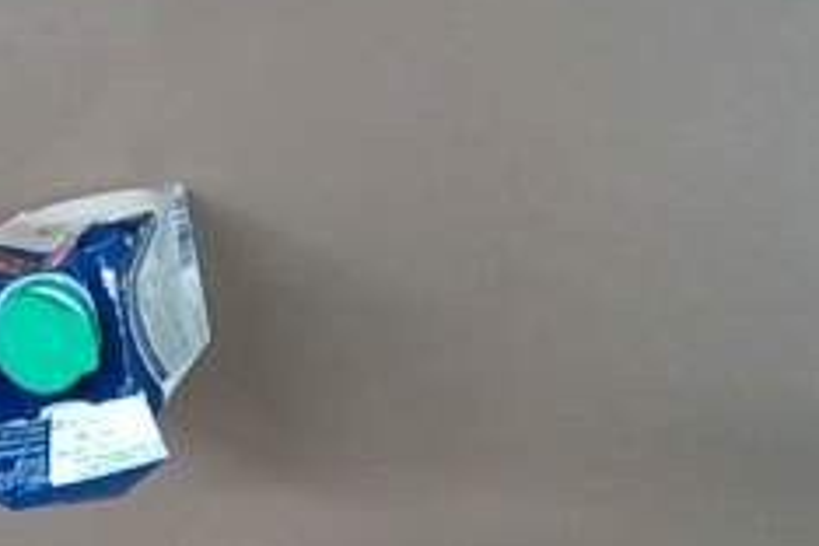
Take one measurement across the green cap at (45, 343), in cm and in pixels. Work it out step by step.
Physical span ~ 3.6 cm
Edges: (45, 274), (45, 393)
Span in the image = 393 - 274 = 119 px
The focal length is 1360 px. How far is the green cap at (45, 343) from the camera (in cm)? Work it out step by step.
Distance from the camera = focal length * physical span / span in the image = 1360 * 3.6 / 119 = 41.1 cm
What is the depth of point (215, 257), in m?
0.584
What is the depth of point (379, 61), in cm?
57.1
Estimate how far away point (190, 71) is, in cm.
57.5
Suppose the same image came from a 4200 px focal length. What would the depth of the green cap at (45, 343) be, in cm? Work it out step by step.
Distance from the camera = focal length * physical span / span in the image = 4200 * 3.6 / 119 = 127.1 cm
